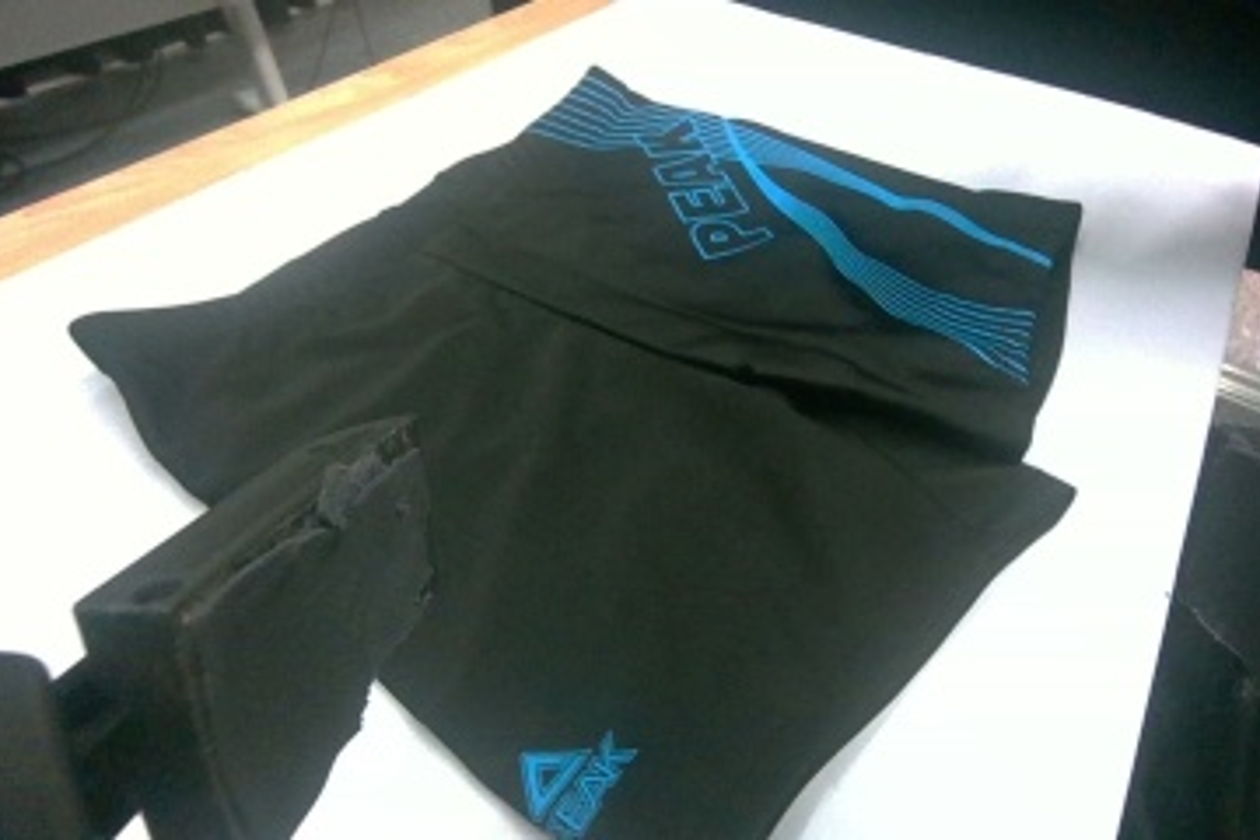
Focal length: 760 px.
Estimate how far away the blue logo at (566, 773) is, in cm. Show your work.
Real span ≈ 2.3 cm
Edges: (536, 753), (603, 798)
Apparent span = sqrt((603 - 536)^2 + (798 - 753)^2) = 81 px
Distance from the camera = focal length * real span / apparent span = 760 * 2.3 / 81 = 21.6 cm
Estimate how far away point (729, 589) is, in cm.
25.4
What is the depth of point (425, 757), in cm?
21.6
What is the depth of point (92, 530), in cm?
26.1
